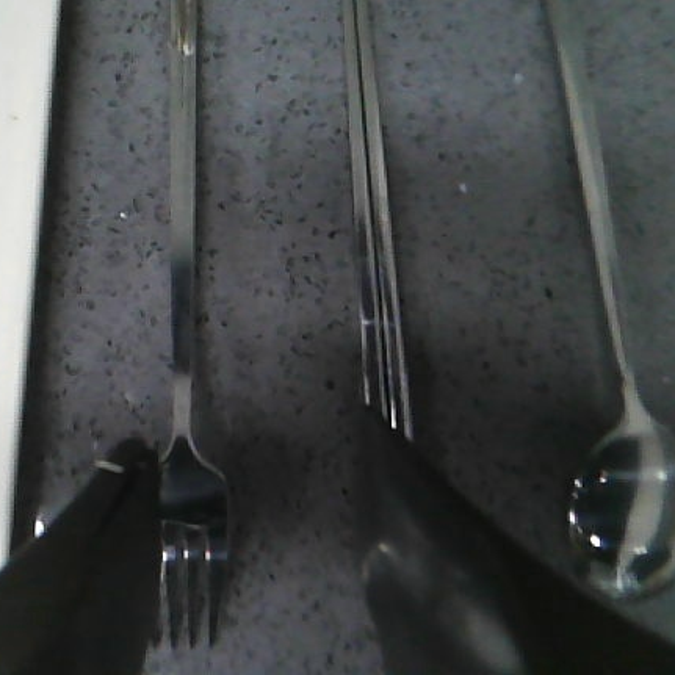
What is the fingertip distance to the fork at (194, 487)? Tell me briefly.
Answer:
The gap is 3.5in.
What is the fingertip distance to the spoon at (636, 503)? Tell me briefly.
Answer:
The gap is 5.6in.
